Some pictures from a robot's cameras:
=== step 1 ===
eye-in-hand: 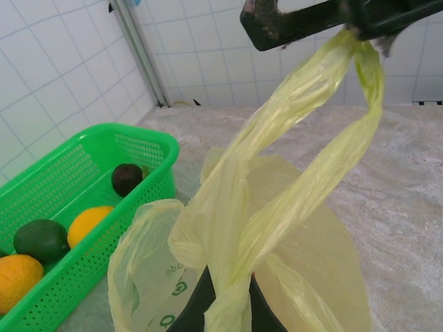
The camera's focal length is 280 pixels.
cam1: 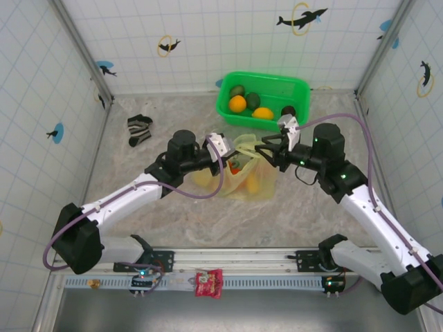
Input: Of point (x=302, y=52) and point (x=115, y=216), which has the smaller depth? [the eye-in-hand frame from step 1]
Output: point (x=115, y=216)
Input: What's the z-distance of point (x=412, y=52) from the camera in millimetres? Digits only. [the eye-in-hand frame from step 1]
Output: 543
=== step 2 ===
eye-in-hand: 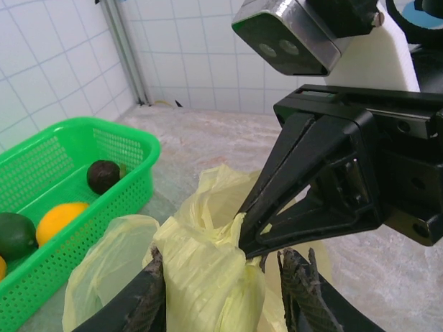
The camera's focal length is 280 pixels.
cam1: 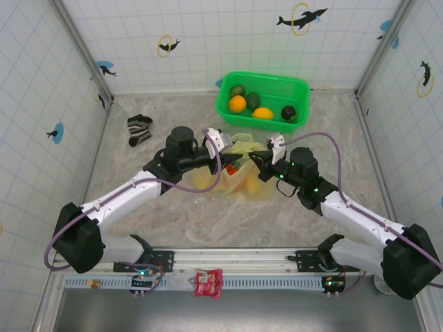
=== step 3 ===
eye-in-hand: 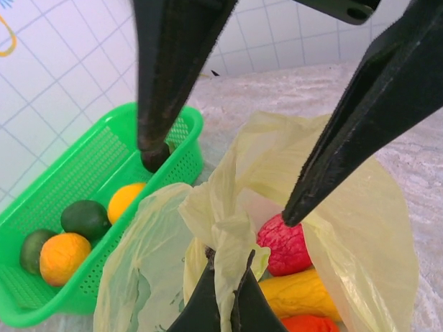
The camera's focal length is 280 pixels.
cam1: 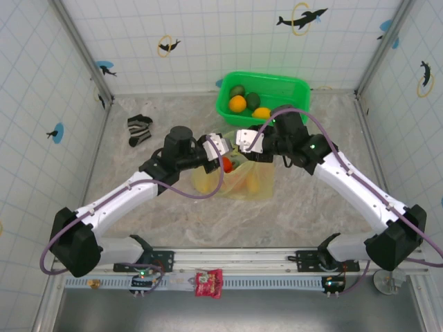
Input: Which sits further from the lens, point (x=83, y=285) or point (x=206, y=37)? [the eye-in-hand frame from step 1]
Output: point (x=206, y=37)
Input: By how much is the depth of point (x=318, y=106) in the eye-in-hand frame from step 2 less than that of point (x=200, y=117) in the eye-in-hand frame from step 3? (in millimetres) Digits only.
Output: 301
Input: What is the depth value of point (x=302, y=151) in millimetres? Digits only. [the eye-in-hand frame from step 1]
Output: 507
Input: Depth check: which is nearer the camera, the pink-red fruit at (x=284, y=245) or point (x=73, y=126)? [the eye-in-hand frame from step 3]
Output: pink-red fruit at (x=284, y=245)
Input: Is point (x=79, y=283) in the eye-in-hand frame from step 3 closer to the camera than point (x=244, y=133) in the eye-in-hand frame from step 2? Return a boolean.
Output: True
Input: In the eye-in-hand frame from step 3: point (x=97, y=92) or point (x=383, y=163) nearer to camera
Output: point (x=383, y=163)
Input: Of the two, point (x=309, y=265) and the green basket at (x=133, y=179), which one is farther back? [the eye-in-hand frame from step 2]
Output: green basket at (x=133, y=179)
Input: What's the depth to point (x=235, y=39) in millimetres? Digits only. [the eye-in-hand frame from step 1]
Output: 658
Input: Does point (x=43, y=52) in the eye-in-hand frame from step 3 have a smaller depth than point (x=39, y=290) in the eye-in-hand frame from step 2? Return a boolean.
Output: False
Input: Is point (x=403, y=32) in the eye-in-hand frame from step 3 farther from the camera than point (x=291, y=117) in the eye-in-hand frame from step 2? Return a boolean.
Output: False
